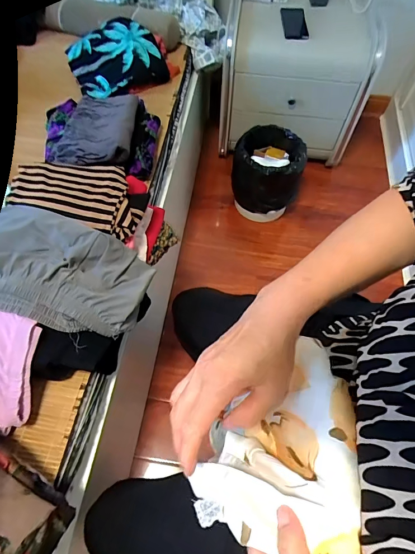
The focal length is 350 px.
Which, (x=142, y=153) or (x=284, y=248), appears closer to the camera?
(x=142, y=153)

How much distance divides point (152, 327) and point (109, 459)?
1.240 feet

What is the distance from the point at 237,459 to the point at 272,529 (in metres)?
0.076

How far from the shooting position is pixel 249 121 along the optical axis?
1346 mm

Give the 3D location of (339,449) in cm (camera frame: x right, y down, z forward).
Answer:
(9.8, 12.8, 25.6)

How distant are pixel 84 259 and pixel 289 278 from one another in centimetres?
38.8

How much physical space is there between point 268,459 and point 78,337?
1.195 ft

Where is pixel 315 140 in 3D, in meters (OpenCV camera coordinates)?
(0.420, -0.531, 1.347)

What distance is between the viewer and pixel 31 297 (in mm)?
531

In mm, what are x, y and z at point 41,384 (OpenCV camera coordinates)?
(-274, 177, 571)

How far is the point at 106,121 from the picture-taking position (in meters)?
0.798

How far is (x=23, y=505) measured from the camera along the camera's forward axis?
0.416 m

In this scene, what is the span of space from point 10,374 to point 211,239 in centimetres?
84.0

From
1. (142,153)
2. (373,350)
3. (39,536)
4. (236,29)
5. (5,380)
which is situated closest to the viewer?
(373,350)

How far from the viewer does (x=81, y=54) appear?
1035 millimetres

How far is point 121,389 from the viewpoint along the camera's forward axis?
3.010ft

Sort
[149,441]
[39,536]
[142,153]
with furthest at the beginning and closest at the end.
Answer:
[149,441] > [142,153] > [39,536]

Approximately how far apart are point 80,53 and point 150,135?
460mm

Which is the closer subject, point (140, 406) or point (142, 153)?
point (142, 153)

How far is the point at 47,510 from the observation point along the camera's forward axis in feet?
1.381

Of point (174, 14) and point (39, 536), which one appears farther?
point (174, 14)

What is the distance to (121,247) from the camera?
23.06 inches

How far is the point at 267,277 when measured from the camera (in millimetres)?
1207
